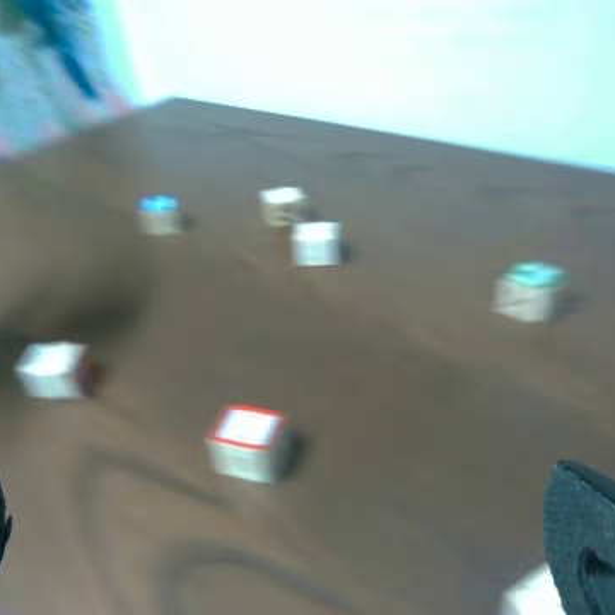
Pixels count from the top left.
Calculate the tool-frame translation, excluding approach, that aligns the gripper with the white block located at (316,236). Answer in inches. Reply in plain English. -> Go 1.7 inches to the right and 3.0 inches down.
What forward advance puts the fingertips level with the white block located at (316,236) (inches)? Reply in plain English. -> It's 15.5 inches.
